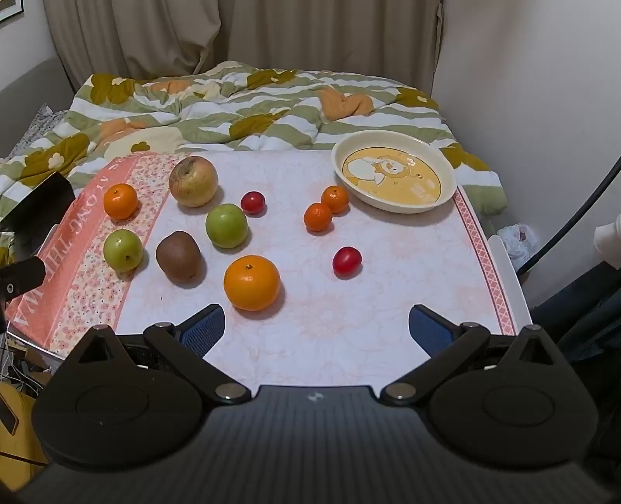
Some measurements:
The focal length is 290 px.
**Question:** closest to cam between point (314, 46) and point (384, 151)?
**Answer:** Point (384, 151)

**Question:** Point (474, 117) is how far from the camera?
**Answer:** Roughly 970 millimetres

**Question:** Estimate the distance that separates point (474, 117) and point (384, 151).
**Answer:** Roughly 784 millimetres

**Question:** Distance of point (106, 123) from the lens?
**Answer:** Roughly 829 millimetres

